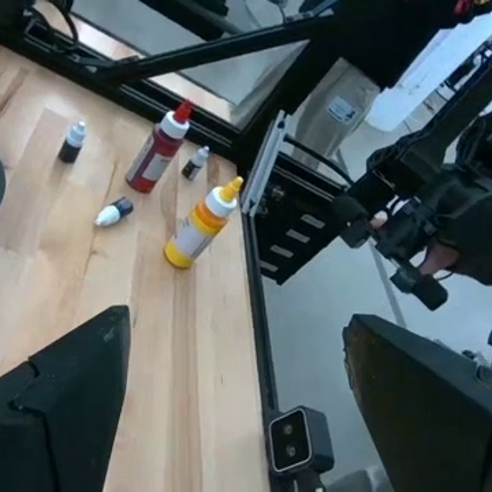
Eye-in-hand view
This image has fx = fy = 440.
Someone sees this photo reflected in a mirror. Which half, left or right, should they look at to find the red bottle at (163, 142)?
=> Right
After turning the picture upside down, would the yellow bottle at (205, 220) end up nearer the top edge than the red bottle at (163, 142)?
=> Yes
